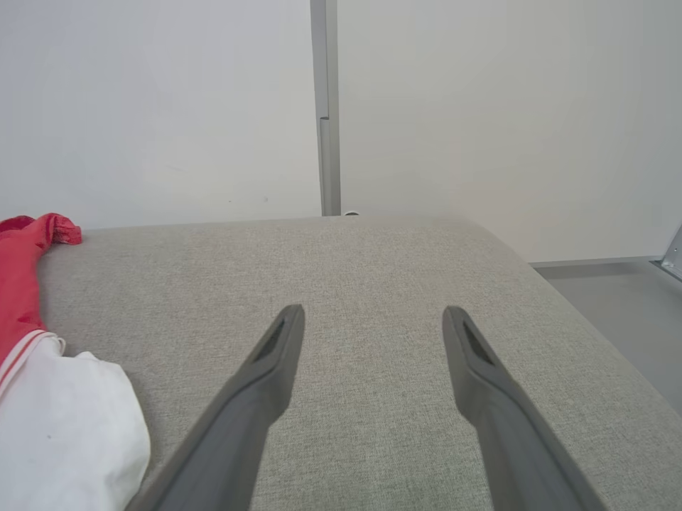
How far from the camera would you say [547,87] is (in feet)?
1.813

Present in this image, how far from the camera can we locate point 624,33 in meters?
0.514

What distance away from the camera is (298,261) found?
1.044ft

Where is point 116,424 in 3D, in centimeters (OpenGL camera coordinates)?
(-10.4, -7.9, -16.7)

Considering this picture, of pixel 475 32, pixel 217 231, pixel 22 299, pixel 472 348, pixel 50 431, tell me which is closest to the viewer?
pixel 472 348

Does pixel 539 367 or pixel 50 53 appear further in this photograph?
pixel 50 53

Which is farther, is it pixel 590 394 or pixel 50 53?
pixel 50 53

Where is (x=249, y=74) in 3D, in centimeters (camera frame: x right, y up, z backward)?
(-13.1, 25.8, -50.3)

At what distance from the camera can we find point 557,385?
20.8 centimetres

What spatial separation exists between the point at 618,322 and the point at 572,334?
64.9 cm

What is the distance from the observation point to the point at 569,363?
221mm

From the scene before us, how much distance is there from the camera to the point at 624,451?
172mm

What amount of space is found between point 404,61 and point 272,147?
0.242m

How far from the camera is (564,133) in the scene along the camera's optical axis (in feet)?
1.968

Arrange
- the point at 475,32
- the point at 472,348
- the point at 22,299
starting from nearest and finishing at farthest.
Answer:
1. the point at 472,348
2. the point at 22,299
3. the point at 475,32

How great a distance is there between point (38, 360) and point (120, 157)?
0.437m

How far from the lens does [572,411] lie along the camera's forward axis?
0.633 ft

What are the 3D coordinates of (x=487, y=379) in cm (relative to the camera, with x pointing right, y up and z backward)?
(3.1, -2.6, -7.1)

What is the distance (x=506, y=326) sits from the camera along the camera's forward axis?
24.7cm

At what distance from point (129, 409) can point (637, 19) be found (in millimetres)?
809

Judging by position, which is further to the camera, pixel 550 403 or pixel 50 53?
pixel 50 53

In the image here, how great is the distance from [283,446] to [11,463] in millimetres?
127

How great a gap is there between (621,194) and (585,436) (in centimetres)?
71.7
